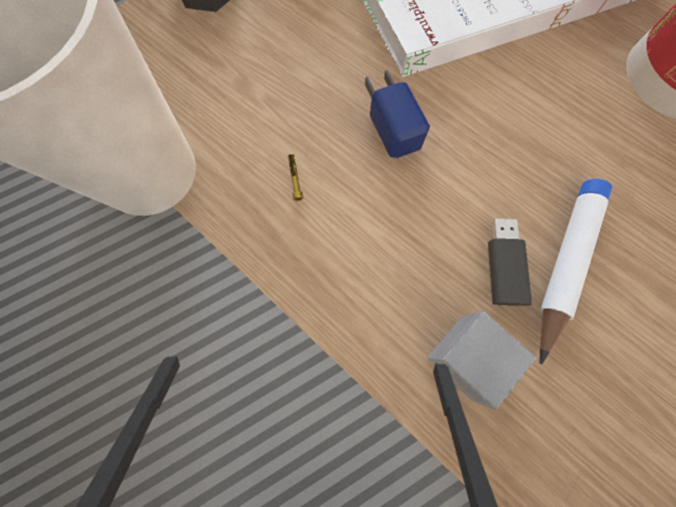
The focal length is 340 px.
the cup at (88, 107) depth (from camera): 112 millimetres
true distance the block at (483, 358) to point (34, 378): 217 millimetres
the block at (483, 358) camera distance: 143 millimetres
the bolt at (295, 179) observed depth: 192 millimetres
